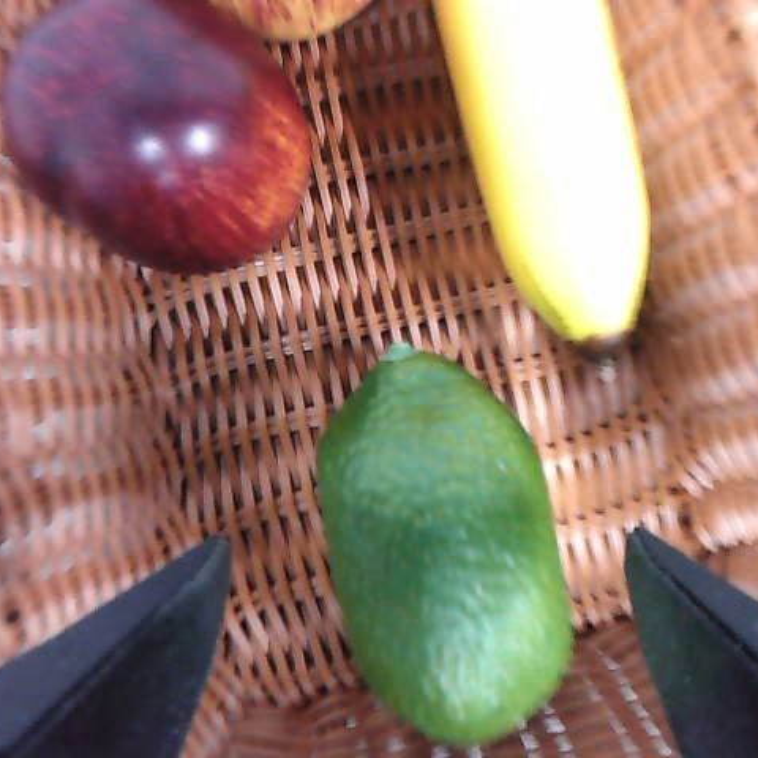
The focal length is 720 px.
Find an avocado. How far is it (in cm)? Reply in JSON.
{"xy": [442, 544], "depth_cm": 13.9}
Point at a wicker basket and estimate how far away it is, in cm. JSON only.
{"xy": [733, 395], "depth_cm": 17.2}
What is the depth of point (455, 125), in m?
0.202
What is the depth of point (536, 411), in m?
0.196
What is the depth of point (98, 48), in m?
0.141
